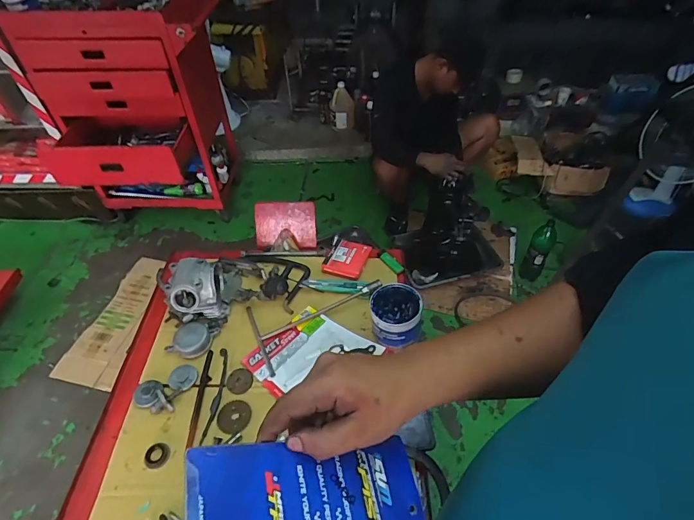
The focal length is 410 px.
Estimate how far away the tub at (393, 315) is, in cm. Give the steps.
Endpoints: (396, 282), (396, 348)
Actual size ≈ 13.3 cm
Size in pixels = 348 − 282 = 66 px
Distance = focal length × actual size ÷ size in pixels = 410 × 13.3 ÷ 66 = 82.6 cm
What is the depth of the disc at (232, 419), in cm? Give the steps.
Endpoints: (216, 417), (251, 417)
Actual size ≈ 6.3 cm
Size in pixels = 251 − 216 = 35 px
Distance = focal length × actual size ÷ size in pixels = 410 × 6.3 ÷ 35 = 73.8 cm
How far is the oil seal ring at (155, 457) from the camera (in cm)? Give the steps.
Endpoints: (144, 455), (169, 455)
Actual size ≈ 4.3 cm
Size in pixels = 169 − 144 = 25 px
Distance = focal length × actual size ÷ size in pixels = 410 × 4.3 ÷ 25 = 70.5 cm
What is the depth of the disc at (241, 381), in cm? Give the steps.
Endpoints: (226, 380), (253, 380)
Actual size ≈ 5.3 cm
Size in pixels = 253 − 226 = 27 px
Distance = focal length × actual size ÷ size in pixels = 410 × 5.3 ÷ 27 = 80.5 cm
